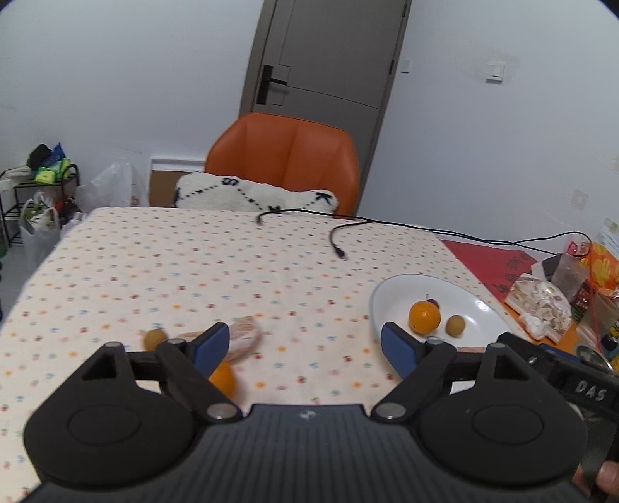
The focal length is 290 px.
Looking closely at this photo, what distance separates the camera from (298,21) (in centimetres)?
119.4

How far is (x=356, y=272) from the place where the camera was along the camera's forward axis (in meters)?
0.408

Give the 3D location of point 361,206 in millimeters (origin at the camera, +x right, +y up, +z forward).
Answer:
(363, 349, 1899)

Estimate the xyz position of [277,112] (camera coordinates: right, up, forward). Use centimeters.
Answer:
(-17.2, 82.7, 147.7)

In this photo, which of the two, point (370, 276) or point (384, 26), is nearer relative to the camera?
point (370, 276)

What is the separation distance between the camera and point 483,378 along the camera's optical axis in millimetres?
67

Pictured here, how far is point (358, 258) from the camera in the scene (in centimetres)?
44.7

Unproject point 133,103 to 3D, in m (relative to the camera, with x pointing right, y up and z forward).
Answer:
(-0.970, 0.865, 1.213)

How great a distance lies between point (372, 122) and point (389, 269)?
1.513 meters

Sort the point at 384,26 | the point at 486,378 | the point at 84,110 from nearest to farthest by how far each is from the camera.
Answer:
the point at 486,378
the point at 84,110
the point at 384,26

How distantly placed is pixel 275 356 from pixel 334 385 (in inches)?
2.33

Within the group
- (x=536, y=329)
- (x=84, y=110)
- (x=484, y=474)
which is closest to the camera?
(x=484, y=474)

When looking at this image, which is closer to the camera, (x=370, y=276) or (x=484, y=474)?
(x=484, y=474)

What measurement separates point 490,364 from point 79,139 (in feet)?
6.371

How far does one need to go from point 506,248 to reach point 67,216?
206.2 centimetres

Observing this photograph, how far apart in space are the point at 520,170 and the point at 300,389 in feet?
3.381

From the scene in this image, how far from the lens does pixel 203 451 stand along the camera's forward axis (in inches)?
1.75

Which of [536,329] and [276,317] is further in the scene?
[536,329]

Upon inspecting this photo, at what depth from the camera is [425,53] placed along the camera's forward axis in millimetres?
1185

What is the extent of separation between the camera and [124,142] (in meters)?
1.316

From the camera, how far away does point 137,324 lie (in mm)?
239

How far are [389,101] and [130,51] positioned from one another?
1.572 meters

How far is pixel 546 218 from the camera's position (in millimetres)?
690
